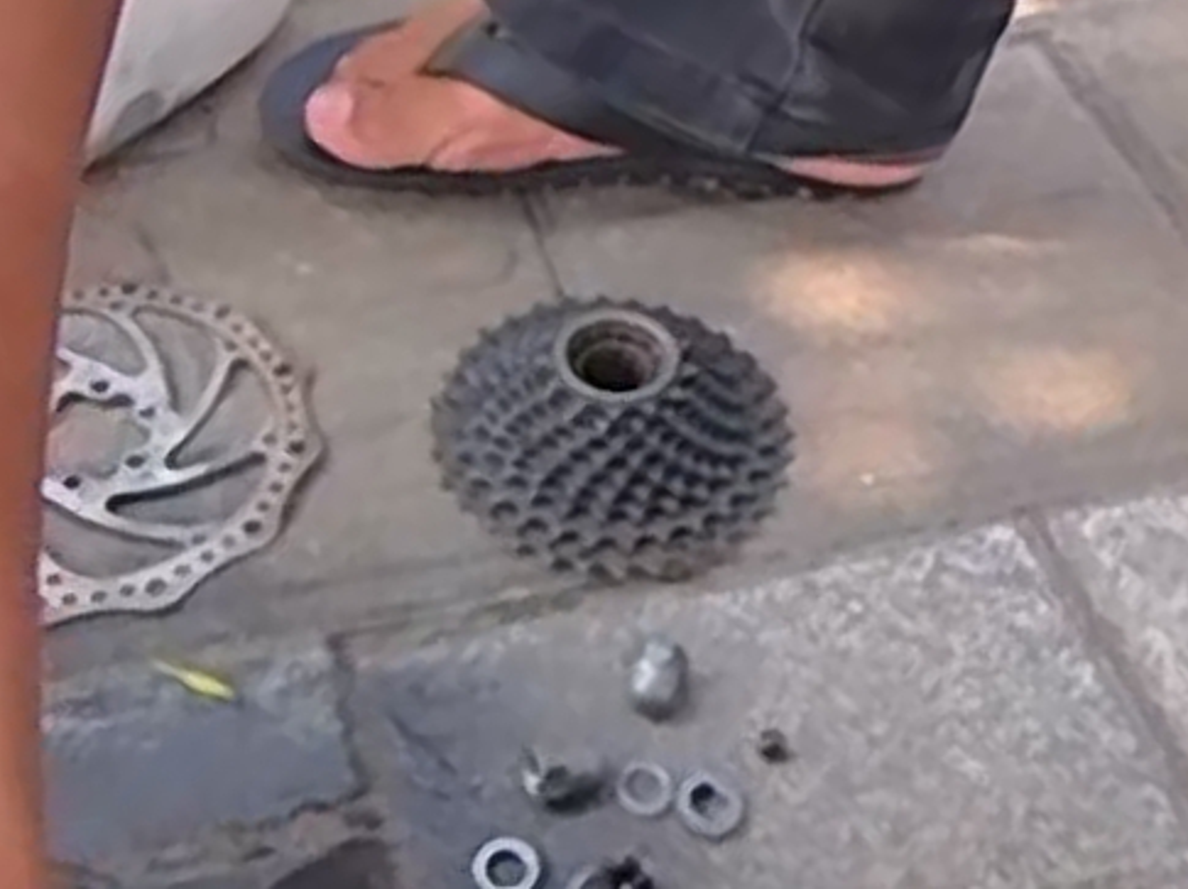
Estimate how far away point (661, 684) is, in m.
0.55
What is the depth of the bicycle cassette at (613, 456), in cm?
62.3
